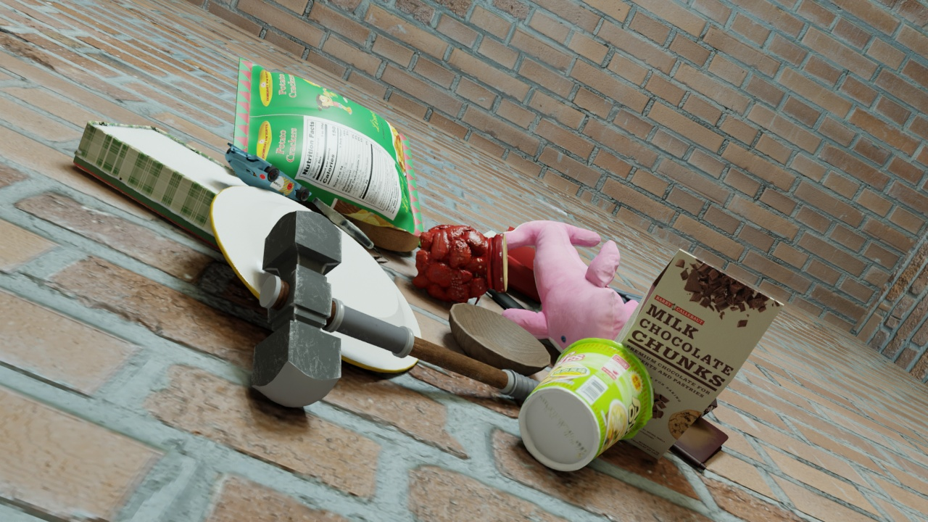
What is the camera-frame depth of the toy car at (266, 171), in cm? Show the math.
Opposite edges: (225, 157), (309, 200)
Real span across the view ≈ 9.7 cm
Span in the image = sqrt((309 - 225)^2 + (200 - 157)^2) = 94 px
Focal length ≈ 670 px
Depth = focal length * real span / span in the image = 670 * 9.7 / 94 = 69.1 cm
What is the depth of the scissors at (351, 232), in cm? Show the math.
Opposite edges: (314, 198), (387, 260)
Real span across the view ≈ 10.9 cm
Span in the image = sqrt((387 - 314)^2 + (260 - 198)^2) = 96 px
Depth = focal length * real span / span in the image = 670 * 10.9 / 96 = 76.1 cm
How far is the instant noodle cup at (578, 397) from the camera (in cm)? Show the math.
Opposite edges: (635, 356), (534, 457)
Real span across the view ≈ 12.4 cm
Span in the image = sqrt((635 - 534)^2 + (457 - 356)^2) = 143 px
Depth = focal length * real span / span in the image = 670 * 12.4 / 143 = 58.1 cm
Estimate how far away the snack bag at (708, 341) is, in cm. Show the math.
Opposite edges: (740, 281), (630, 442)
Real span across the view ≈ 18.3 cm
Span in the image = sqrt((740 - 630)^2 + (442 - 281)^2) = 195 px
Depth = focal length * real span / span in the image = 670 * 18.3 / 195 = 62.9 cm
